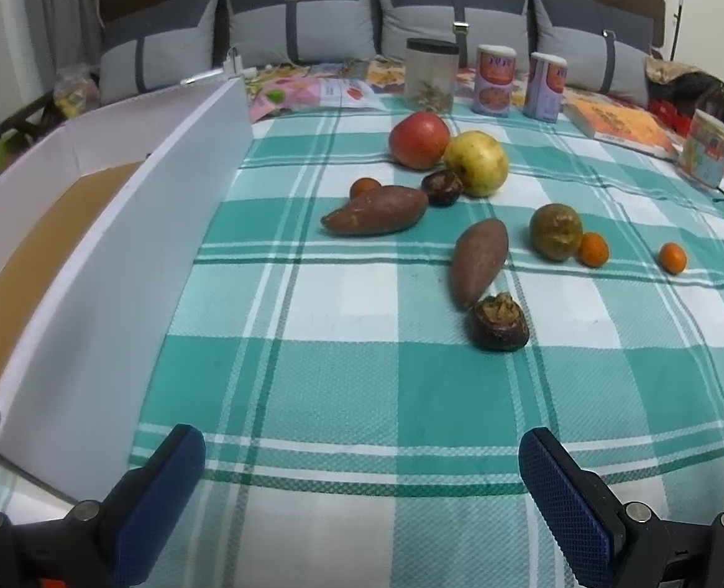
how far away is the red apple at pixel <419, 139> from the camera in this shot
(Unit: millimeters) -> about 377 millimetres
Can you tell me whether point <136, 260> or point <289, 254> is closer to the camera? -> point <136, 260>
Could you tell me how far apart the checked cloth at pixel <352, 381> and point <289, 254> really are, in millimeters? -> about 133 millimetres
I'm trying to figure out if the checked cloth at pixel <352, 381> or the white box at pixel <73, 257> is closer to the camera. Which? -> the white box
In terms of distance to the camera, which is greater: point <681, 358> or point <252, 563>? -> point <681, 358>
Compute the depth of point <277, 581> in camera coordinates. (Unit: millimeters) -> about 144 millimetres
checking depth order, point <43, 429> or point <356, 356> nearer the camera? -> point <43, 429>
